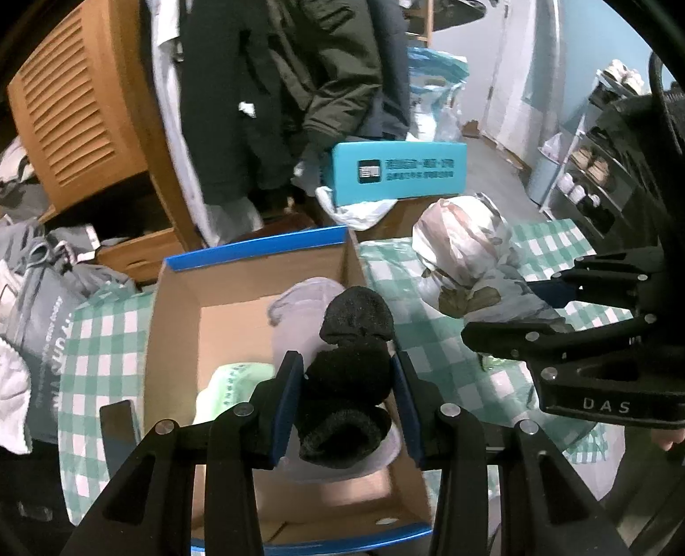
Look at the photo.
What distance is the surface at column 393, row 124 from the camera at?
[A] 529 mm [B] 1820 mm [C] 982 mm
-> [A]
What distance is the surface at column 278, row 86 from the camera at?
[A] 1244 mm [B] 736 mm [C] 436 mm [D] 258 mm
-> [C]
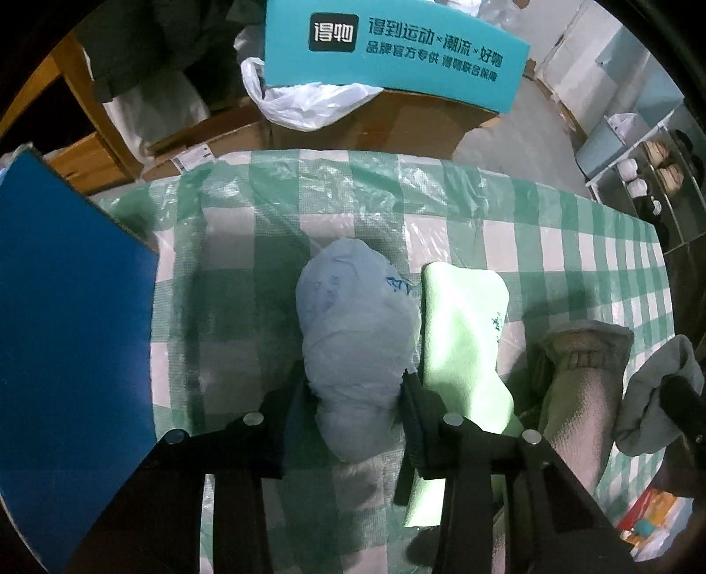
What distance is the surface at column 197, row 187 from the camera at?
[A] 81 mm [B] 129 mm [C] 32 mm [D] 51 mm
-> [B]
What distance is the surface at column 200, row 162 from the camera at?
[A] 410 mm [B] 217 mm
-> [A]
